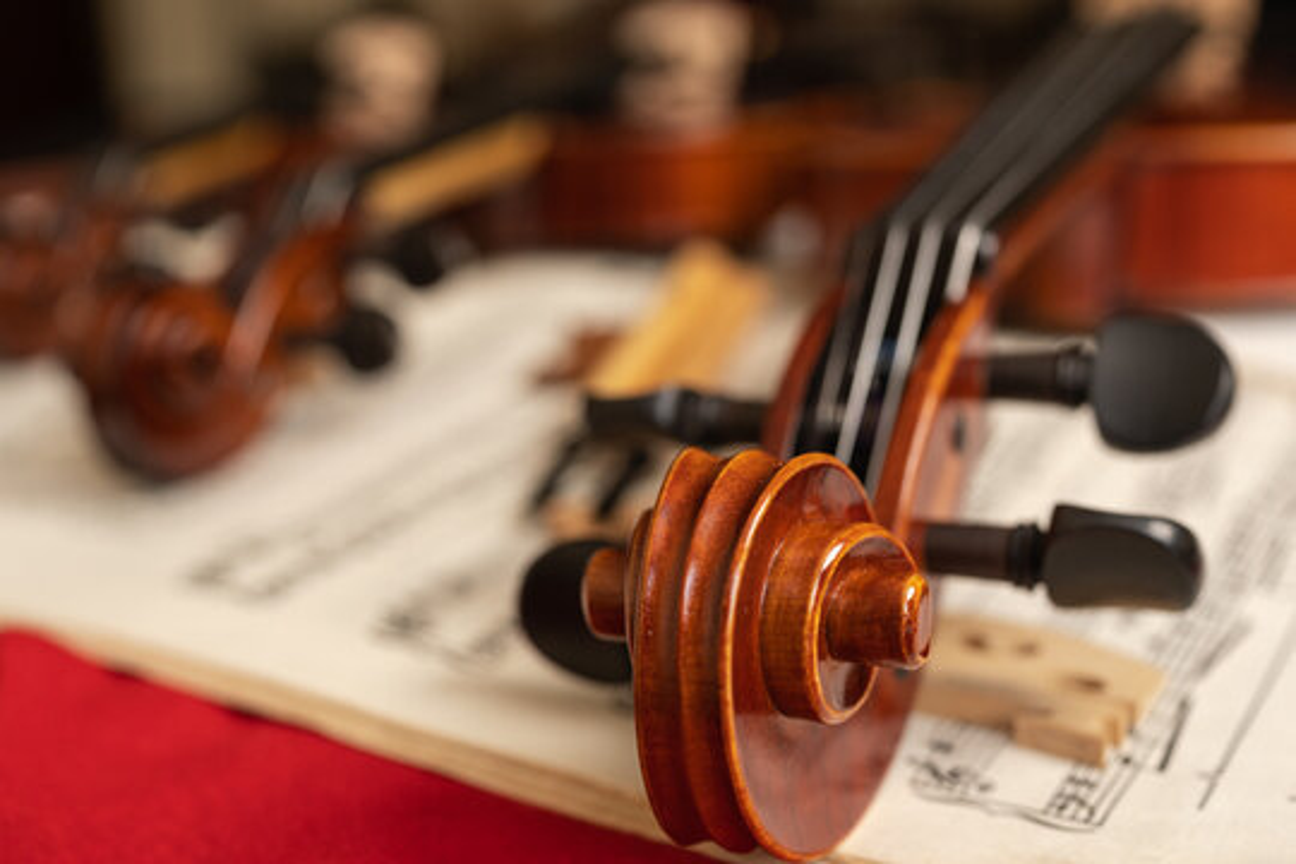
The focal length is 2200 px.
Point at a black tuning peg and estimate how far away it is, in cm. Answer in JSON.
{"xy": [1078, 558], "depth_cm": 30.3}
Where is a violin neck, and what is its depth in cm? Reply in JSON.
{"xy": [970, 224], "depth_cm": 36.1}
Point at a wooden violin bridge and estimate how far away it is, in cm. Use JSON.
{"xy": [1038, 687], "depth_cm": 33.1}
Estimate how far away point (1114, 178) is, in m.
0.488
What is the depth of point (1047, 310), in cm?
49.7
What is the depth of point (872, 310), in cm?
34.7
